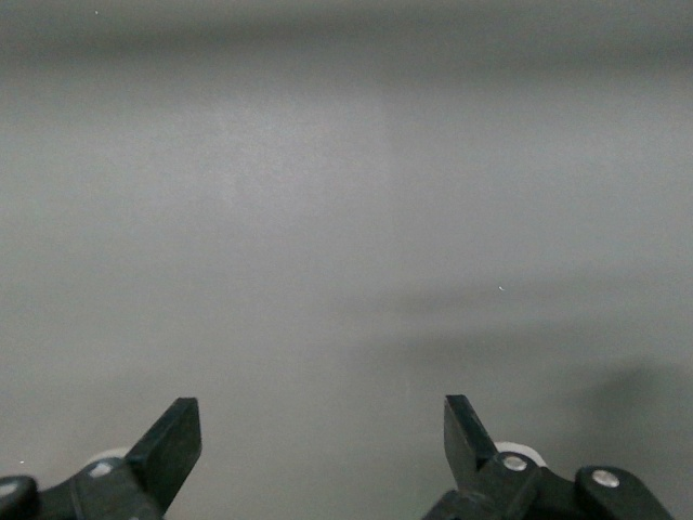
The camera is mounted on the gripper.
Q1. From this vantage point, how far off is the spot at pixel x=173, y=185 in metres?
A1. 0.547 m

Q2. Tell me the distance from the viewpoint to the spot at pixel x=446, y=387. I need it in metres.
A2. 0.586 m

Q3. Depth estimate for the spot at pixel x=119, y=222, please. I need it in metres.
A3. 0.553 m

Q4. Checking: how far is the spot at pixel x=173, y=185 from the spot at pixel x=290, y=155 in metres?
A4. 0.159 m

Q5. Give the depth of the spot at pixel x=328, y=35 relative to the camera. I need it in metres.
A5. 0.521 m

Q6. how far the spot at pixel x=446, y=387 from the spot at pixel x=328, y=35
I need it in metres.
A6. 0.490 m

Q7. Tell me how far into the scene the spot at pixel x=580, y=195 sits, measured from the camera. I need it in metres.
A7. 0.550 m

